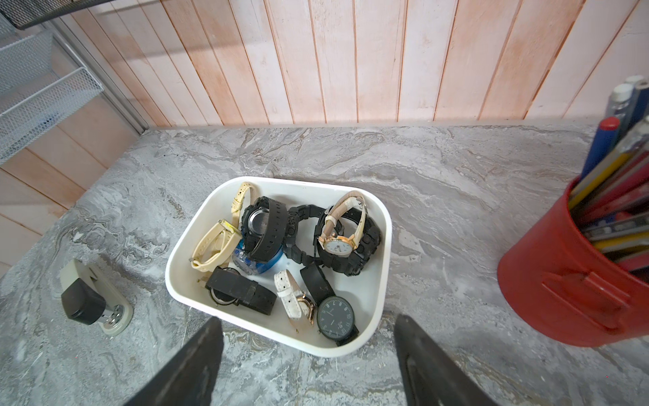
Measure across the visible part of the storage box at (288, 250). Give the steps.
Actual size ~ 16.7 cm
Endpoints: (258, 333), (313, 183)
Size in pixels = sqrt((313 - 258)**2 + (333 - 183)**2) = 160 px
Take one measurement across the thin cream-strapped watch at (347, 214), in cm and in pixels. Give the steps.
Actual size ~ 7.5 cm
Endpoints: (334, 254), (356, 191)
Size in pixels = sqrt((356 - 334)**2 + (254 - 191)**2) = 67 px
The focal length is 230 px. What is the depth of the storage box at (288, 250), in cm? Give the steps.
Depth = focal length * actual size / size in pixels = 230 * 16.7 / 160 = 24.0 cm
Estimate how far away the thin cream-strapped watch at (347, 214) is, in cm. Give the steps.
Depth = focal length * actual size / size in pixels = 230 * 7.5 / 67 = 25.7 cm
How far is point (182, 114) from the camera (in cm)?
59.2
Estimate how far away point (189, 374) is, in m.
0.07
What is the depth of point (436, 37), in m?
0.33
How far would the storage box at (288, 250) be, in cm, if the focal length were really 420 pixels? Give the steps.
Depth = focal length * actual size / size in pixels = 420 * 16.7 / 160 = 43.8 cm
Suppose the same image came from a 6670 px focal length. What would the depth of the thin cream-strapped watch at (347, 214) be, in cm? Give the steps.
Depth = focal length * actual size / size in pixels = 6670 * 7.5 / 67 = 746.6 cm
